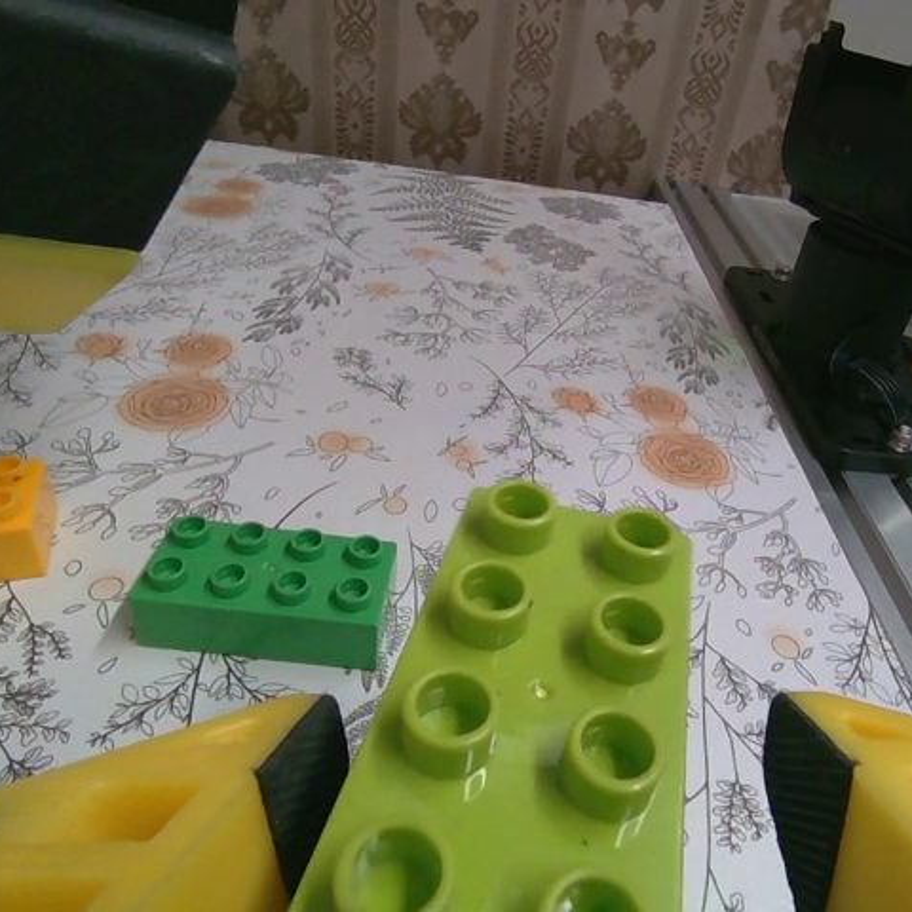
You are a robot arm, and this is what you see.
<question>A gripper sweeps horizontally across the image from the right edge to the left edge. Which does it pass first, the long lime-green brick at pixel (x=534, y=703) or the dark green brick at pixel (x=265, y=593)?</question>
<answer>the long lime-green brick</answer>
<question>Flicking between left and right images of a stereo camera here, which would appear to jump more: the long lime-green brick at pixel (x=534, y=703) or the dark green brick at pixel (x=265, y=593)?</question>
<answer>the long lime-green brick</answer>
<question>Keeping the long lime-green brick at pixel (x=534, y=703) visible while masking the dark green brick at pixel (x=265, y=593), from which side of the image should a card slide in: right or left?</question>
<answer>left</answer>
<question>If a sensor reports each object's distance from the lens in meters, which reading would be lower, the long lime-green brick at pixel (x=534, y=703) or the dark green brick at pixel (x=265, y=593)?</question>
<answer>the long lime-green brick</answer>
